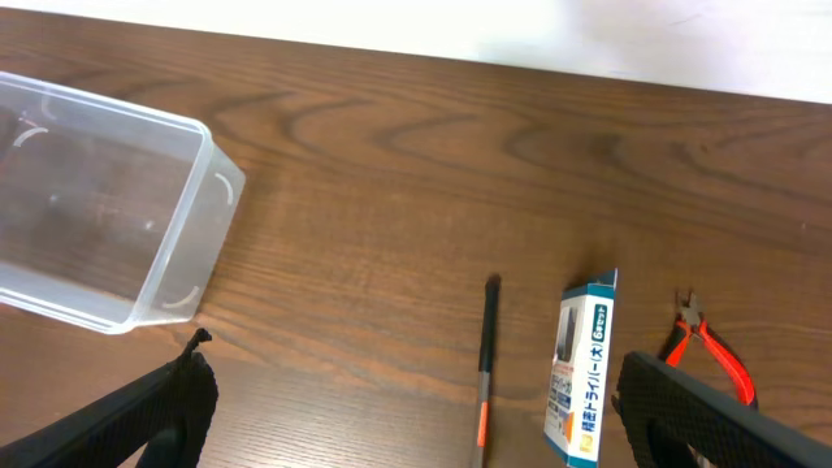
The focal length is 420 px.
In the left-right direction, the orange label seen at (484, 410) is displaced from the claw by 63 mm to the right.
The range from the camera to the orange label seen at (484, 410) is 375 mm.
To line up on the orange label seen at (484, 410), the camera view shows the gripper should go down.
